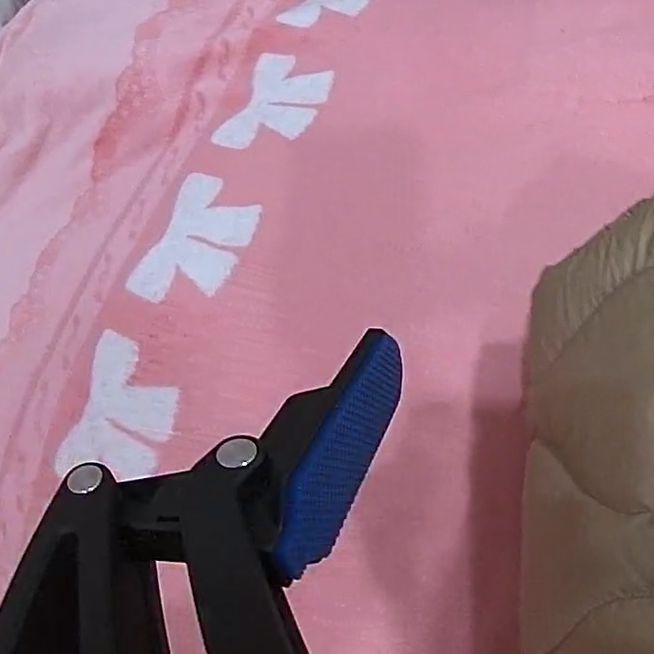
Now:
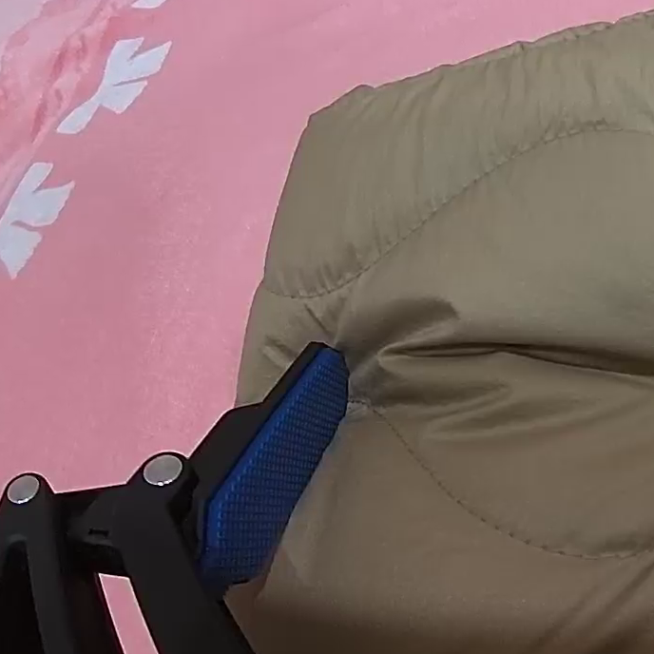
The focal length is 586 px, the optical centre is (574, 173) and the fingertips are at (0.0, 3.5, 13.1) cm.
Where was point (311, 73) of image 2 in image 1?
[502, 150]
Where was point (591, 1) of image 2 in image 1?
out of view
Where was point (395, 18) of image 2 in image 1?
[575, 114]
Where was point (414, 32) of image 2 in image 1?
[594, 132]
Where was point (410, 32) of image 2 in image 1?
[590, 130]
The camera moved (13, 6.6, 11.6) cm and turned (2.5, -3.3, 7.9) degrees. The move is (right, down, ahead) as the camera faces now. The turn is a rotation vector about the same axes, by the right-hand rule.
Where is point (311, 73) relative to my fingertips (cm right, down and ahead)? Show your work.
In image 1: (502, 150)
Lens distortion: too large to triangulate
Estimated depth ≈ 31.2 cm
Right of the camera ≈ -15.3 cm
Down from the camera ≈ -5.8 cm
From the fingertips = (right, down, depth) − fingertips = (-15.3, -5.8, 31.2) − (0.0, 3.5, 13.1) = (-15.3, -9.3, 18.1) cm
If I closed now, would that point be between the fingertips? no
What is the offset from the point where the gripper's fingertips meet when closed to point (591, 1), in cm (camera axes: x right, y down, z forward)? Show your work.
In image 1: out of view, so can't triangulate
Estimated depth ≈ 30.5 cm
Right of the camera ≈ 0.9 cm
Down from the camera ≈ -9.2 cm
From the fingertips = (right, down, depth) − fingertips = (0.9, -9.2, 30.5) − (0.0, 3.5, 13.1) = (0.9, -12.7, 17.4) cm
If I closed now, would that point be between the fingertips? no
